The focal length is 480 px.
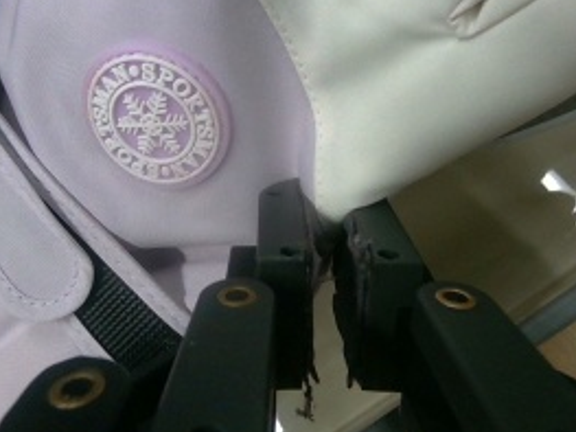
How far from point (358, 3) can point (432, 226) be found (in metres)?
0.12

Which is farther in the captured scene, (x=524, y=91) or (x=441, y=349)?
(x=524, y=91)

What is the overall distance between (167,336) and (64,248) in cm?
3.2

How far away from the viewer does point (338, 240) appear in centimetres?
10.0

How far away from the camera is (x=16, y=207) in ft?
0.34

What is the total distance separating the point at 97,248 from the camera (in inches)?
4.13

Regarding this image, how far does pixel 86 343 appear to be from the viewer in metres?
0.10

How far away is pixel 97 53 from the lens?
93 mm

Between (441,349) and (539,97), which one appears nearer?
(441,349)

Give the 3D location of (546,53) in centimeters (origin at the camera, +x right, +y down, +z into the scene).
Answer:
(4.4, -2.8, 8.2)

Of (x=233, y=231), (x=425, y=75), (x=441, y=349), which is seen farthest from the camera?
(x=233, y=231)

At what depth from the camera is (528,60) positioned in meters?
0.08

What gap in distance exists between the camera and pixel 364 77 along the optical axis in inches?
3.47

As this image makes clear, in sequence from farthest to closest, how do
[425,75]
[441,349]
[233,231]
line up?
[233,231] > [425,75] > [441,349]

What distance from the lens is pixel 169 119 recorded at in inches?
3.73

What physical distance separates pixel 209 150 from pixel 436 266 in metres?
0.12

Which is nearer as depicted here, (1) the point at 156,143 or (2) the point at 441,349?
(2) the point at 441,349

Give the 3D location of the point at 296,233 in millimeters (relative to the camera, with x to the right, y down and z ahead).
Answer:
(1, 3, 86)

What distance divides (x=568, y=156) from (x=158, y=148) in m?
0.16

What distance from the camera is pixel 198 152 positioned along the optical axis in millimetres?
99

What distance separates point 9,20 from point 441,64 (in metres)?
0.09

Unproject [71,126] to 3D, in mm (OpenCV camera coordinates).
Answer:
(-48, -20, 103)
